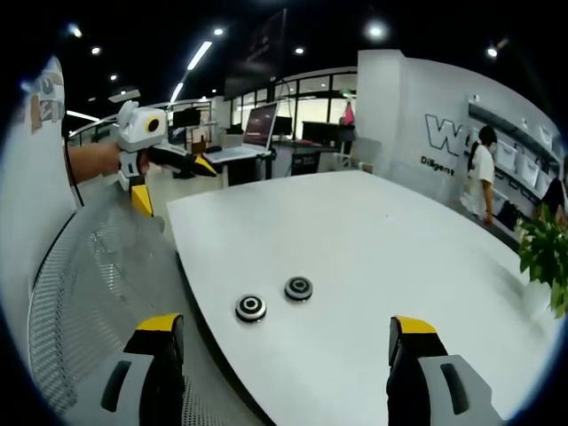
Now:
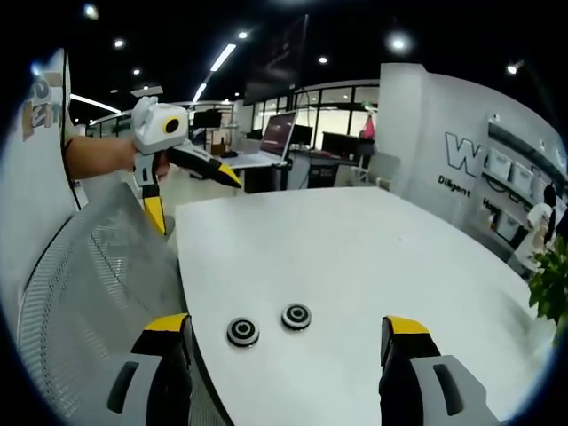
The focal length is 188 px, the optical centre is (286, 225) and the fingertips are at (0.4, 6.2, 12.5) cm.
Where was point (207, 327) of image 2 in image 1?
[215, 308]
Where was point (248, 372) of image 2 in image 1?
[259, 346]
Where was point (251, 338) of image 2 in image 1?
[259, 312]
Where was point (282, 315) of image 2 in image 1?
[285, 288]
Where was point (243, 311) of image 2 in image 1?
[248, 289]
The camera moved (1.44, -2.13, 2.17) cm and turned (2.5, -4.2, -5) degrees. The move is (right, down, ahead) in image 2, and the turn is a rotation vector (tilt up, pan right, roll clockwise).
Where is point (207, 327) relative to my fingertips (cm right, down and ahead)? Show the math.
In image 1: (215, 308)
Lens distortion: too large to triangulate
Depth by eye ≈ 22.2 cm
Right of the camera ≈ -11.2 cm
Down from the camera ≈ 14.4 cm
Offset = (right, down, depth) − fingertips = (-11.2, 14.4, 22.2) − (0.4, 6.2, 12.5) = (-11.6, 8.2, 9.7) cm
Would the fingertips close on that exact spot? no
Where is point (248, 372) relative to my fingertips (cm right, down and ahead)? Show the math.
In image 1: (259, 346)
Lens distortion: too large to triangulate
Depth by eye ≈ 17.3 cm
Right of the camera ≈ -4.5 cm
Down from the camera ≈ 17.7 cm
Offset = (right, down, depth) − fingertips = (-4.5, 17.7, 17.3) − (0.4, 6.2, 12.5) = (-4.9, 11.5, 4.8) cm
Would the fingertips close on that exact spot? no
